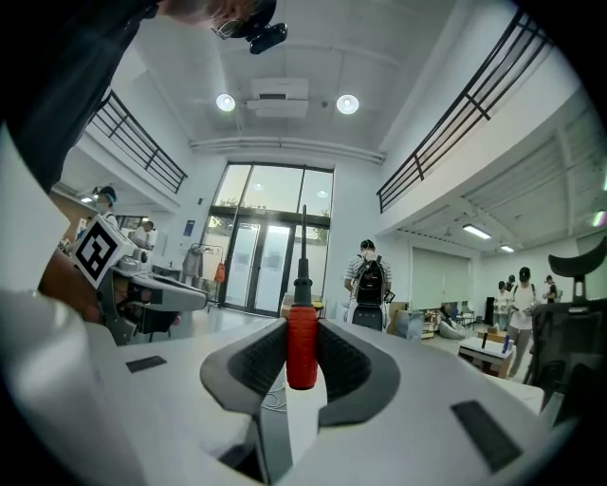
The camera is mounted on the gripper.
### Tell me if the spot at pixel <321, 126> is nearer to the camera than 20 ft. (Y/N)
Y

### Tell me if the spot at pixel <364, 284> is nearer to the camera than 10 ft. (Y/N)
Y

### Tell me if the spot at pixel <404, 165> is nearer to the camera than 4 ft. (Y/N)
N

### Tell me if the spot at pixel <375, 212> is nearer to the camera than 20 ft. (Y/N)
Y

